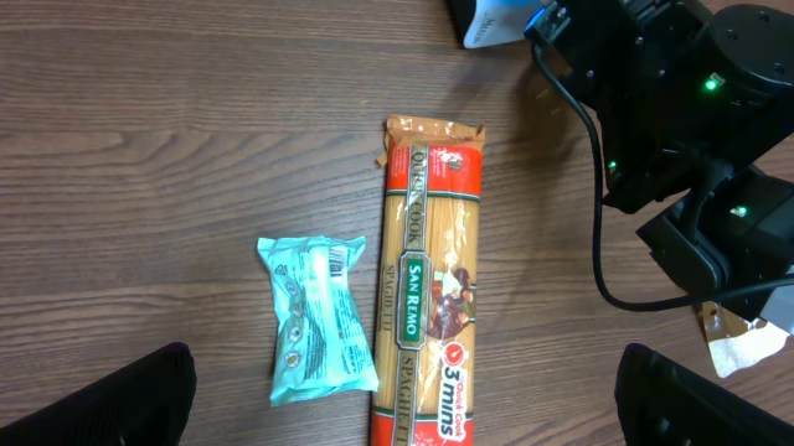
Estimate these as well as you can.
Query: Along the approach axis only, how far from the fingertips to the teal packet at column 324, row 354? (Unit: m)
Result: about 0.160 metres
Query: does the tool need to go right to center on the long orange spaghetti pack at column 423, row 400
(Y/N)
Result: Y
Query: What is the remaining forward travel for the fingers to reach the long orange spaghetti pack? (Unit: m)
Result: about 0.149 metres
Query: Before grasping the teal packet, should you move the gripper right? (Y/N)
Result: N
